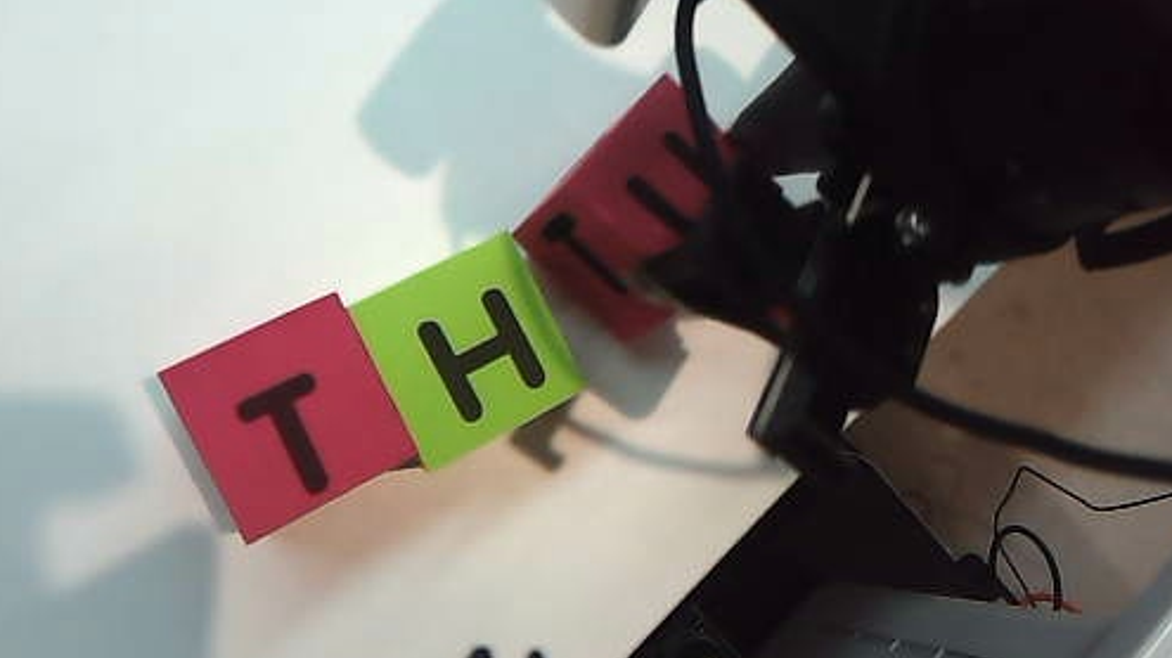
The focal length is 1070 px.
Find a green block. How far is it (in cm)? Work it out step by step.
Position in the image: (472, 353)
Edges: (428, 270), (508, 429)
Apparent size = sqrt((508 - 428)**2 + (429 - 270)**2) = 178 px
True size ~ 5.0 cm
Depth = focal length * true size / apparent size = 1070 * 5.0 / 178 = 30.1 cm
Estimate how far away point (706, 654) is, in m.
0.892
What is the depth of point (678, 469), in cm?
36.1
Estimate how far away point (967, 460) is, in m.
1.204
